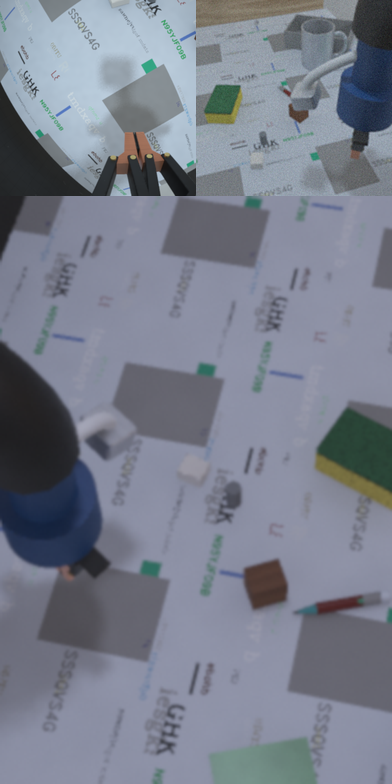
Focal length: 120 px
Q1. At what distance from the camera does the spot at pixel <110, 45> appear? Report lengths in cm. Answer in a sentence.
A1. In camera coordinates, the spot at pixel <110, 45> has a depth of 16.5 centimeters.

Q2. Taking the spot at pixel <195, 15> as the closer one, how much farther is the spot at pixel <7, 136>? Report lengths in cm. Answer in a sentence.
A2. From the viewpoint, the spot at pixel <7, 136> is farther than the spot at pixel <195, 15> by approximately 10.8 centimeters.

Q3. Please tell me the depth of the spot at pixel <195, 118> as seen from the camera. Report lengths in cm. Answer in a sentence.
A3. Looking through the camera, the spot at pixel <195, 118> is about 17.0 centimeters away.

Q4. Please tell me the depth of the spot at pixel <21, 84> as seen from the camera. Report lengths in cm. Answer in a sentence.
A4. Measured from the camera, the spot at pixel <21, 84> is 20.9 centimeters away.

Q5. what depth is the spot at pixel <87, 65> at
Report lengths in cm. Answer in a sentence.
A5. The camera sees the spot at pixel <87, 65> at a depth of 17.9 centimeters.

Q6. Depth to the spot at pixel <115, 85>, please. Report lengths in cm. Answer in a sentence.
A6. The distance from the camera to the spot at pixel <115, 85> comes out to 18.0 centimeters.

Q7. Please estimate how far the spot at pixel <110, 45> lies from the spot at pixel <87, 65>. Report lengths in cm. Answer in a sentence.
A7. The spot at pixel <110, 45> and the spot at pixel <87, 65> are 4.4 centimeters apart.

